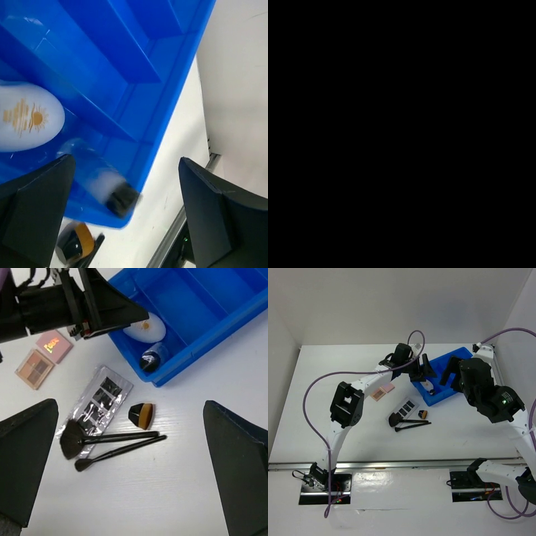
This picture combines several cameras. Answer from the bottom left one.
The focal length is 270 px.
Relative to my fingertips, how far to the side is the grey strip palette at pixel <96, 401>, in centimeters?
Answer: 7.9 cm to the left.
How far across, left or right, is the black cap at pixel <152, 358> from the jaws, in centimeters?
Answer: 2.4 cm to the right.
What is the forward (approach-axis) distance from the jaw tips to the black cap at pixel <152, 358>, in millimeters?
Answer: 210 mm.
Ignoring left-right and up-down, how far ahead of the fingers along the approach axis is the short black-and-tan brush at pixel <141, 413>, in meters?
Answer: 0.164 m.
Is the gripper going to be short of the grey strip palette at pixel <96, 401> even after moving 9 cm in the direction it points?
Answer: Yes.
